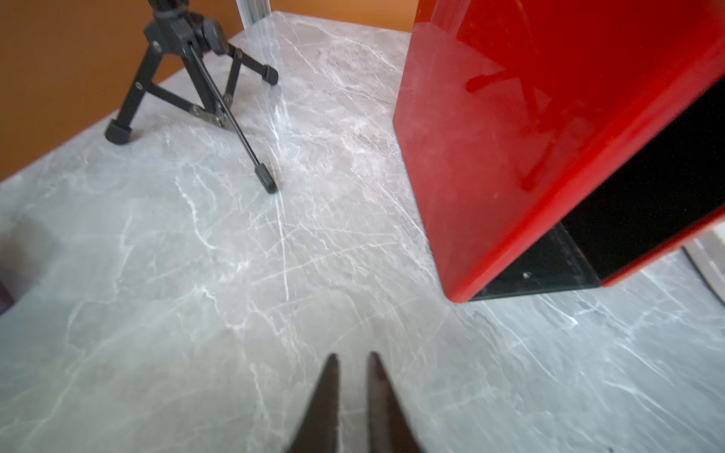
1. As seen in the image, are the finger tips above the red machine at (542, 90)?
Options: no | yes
no
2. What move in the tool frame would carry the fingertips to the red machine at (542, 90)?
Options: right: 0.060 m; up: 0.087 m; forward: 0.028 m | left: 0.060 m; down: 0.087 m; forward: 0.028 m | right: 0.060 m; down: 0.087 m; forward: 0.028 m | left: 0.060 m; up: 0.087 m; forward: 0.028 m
right: 0.060 m; up: 0.087 m; forward: 0.028 m
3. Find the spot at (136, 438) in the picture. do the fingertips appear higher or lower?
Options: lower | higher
higher
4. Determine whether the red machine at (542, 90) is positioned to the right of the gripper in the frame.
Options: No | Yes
Yes
